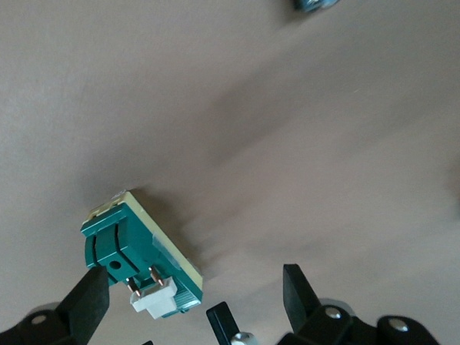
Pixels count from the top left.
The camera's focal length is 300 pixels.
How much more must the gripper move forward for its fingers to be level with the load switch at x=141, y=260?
About 5.8 cm.
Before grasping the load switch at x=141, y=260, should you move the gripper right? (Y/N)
N
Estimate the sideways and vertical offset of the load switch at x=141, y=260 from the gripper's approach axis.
Left: 4.5 cm; down: 2.2 cm.
